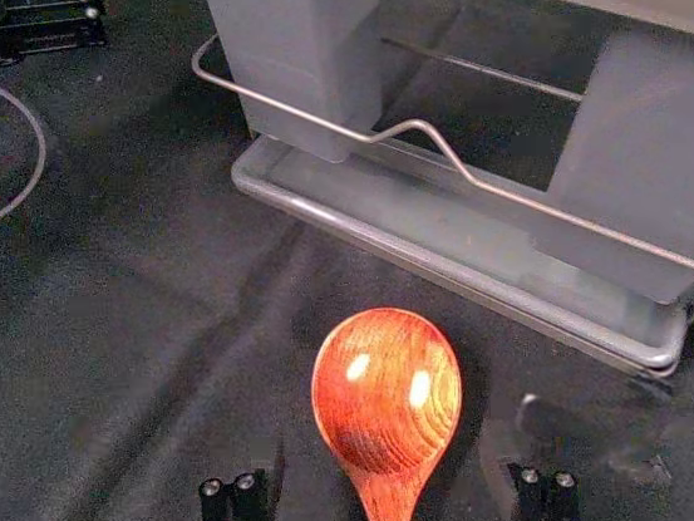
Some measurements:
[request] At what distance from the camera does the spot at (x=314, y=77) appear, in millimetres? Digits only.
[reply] 198
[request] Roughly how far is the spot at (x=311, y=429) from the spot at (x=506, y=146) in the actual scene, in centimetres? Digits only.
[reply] 19.7
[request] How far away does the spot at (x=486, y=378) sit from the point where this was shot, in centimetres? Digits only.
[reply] 22.1
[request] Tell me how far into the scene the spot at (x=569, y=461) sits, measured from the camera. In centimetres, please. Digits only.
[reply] 20.3
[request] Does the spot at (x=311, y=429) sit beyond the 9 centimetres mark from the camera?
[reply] Yes.
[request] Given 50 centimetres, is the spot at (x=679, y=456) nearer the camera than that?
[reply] Yes.
